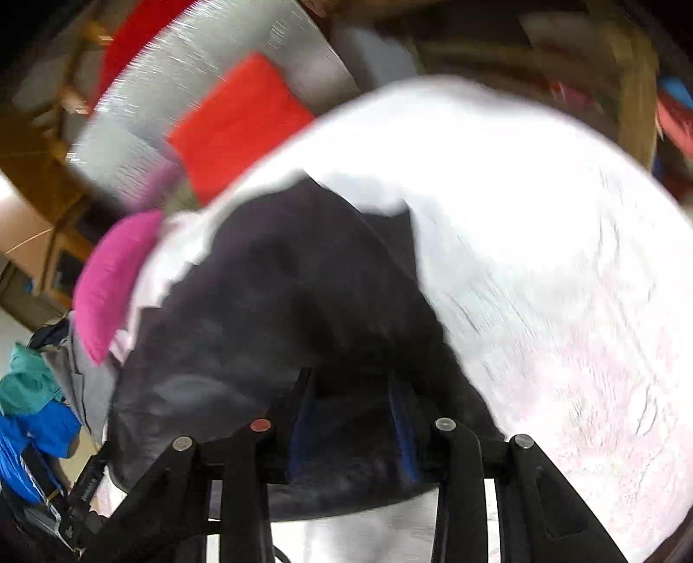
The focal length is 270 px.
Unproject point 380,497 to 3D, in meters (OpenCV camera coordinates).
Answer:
(0.014, 0.090, 0.100)

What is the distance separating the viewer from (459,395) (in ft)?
0.377

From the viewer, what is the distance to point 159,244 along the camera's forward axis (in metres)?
0.502

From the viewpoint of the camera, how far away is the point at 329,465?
108mm

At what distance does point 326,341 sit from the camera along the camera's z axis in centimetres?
14.0

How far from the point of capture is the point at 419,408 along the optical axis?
0.083 metres

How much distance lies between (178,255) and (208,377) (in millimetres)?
467

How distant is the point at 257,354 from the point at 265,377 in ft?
0.051

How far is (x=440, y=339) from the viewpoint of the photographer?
13.3 cm

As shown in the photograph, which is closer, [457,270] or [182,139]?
[457,270]

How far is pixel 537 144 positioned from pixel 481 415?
25.1 centimetres

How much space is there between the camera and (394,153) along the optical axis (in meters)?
0.268

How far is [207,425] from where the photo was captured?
0.148m

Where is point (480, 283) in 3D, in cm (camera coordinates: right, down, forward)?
(8.3, -1.3, 15.7)

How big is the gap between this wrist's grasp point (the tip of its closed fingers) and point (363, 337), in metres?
0.021

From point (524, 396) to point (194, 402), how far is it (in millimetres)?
210

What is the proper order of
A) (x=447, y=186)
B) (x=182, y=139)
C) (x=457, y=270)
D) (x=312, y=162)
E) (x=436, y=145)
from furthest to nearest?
(x=182, y=139), (x=312, y=162), (x=436, y=145), (x=447, y=186), (x=457, y=270)

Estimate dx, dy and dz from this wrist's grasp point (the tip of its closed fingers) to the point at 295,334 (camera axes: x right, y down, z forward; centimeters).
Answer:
(-3.3, -2.0, 1.8)

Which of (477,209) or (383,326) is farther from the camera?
(477,209)

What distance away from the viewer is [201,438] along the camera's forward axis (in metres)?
0.146

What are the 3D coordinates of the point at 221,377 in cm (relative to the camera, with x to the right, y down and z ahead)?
(-8.6, 4.8, 15.7)

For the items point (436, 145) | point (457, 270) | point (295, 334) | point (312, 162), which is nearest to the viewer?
point (295, 334)

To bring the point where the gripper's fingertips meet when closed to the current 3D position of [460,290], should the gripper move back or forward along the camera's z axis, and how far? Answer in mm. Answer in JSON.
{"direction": "forward", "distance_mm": 33}

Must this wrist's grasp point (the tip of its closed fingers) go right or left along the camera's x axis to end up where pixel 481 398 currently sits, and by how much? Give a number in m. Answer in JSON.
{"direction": "right", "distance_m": 0.068}

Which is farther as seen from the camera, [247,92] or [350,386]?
[247,92]

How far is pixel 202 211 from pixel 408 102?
0.546 m

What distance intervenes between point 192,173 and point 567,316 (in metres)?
0.855
